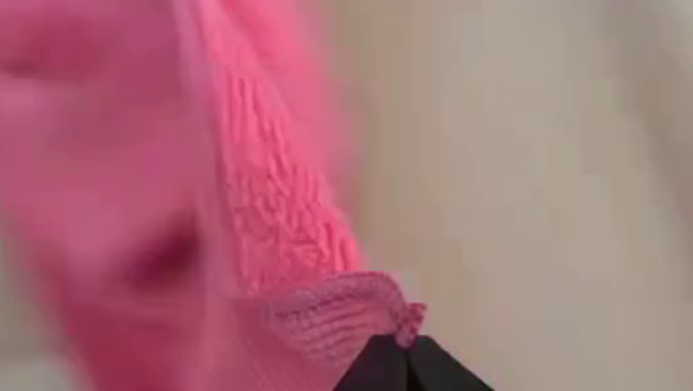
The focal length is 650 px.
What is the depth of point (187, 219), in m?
0.200
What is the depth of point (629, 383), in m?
0.206
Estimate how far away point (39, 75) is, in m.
0.213
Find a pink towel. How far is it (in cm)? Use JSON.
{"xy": [117, 59], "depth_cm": 21.3}
